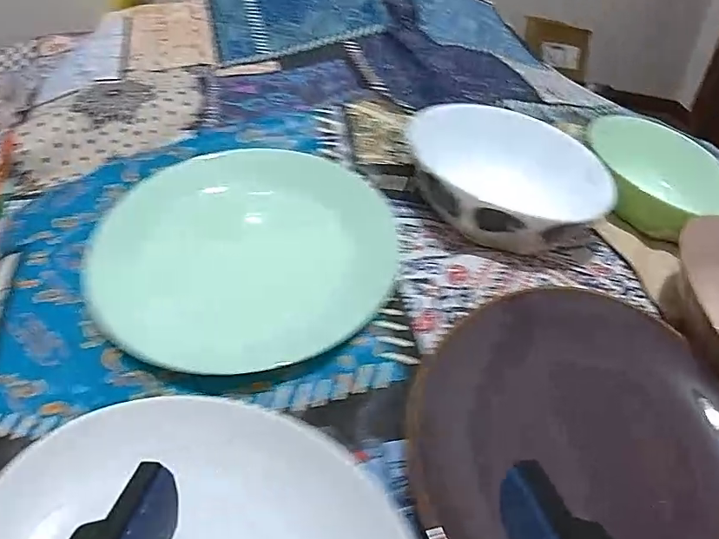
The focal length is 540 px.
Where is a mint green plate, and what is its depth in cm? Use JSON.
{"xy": [240, 262], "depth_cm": 30.9}
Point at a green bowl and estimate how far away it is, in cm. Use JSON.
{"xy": [669, 180], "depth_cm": 40.9}
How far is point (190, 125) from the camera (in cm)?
50.0
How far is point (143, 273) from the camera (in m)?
0.30
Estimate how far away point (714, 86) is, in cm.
171.4
